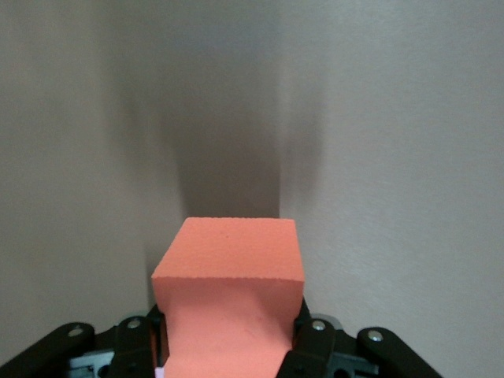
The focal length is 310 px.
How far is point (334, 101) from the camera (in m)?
0.19
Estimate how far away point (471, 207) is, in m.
0.19
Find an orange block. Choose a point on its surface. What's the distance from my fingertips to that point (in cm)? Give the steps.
Where the fingertips would meet: pixel (235, 307), depth ≈ 16.4 cm
Orange block: pixel (228, 279), depth ≈ 11.3 cm
Ahead = object depth − fingertip depth = 11.3 − 16.4 = -5.1 cm
Right of the fingertips ≈ 0.1 cm
Down from the fingertips ≈ -3.0 cm
Total distance = √(ahead² + right² + down²) = √((-5.1)² + 0.1² + (-3.0)²) = 5.9 cm
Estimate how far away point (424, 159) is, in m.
0.19
